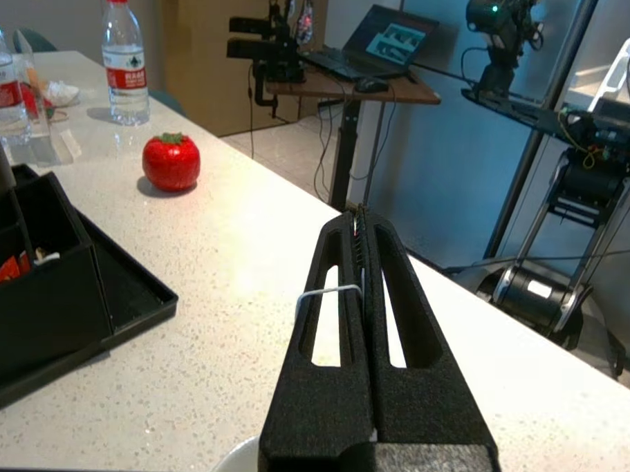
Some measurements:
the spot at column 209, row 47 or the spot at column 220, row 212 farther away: The spot at column 209, row 47.
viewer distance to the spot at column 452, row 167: 1.6 meters.
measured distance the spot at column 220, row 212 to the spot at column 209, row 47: 2.4 meters.
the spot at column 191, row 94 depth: 2.7 meters.
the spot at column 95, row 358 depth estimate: 0.4 meters.
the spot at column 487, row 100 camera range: 1.2 meters.
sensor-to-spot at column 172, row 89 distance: 2.6 meters.
